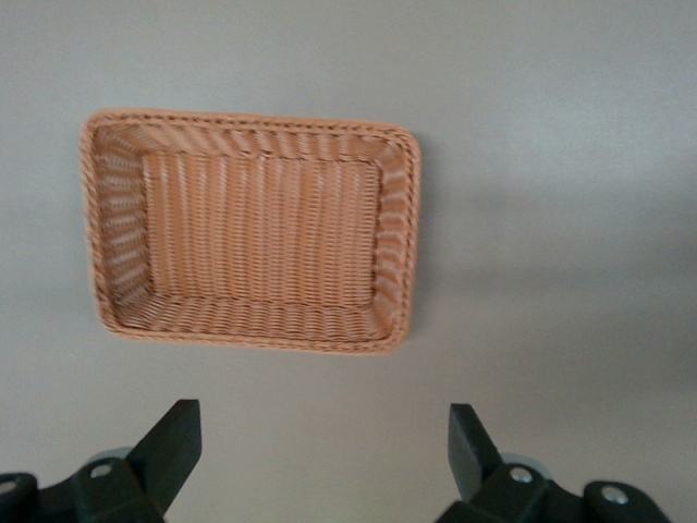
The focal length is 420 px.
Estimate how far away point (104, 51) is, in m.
0.46
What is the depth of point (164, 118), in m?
0.42
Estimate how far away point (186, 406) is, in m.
0.14
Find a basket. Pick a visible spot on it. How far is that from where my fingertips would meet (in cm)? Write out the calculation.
Where the fingertips would meet: pixel (325, 425), depth ≈ 16.4 cm
Basket: pixel (243, 229), depth ≈ 49.8 cm
Forward = object depth - fingertip depth = 49.8 - 16.4 = 33.4 cm
Right of the fingertips ≈ -11.8 cm
Down from the fingertips ≈ -10.6 cm
Distance = sqrt(forward^2 + right^2 + down^2) = sqrt(33.4^2 + (-11.8)^2 + (-10.6)^2) = 37.0 cm
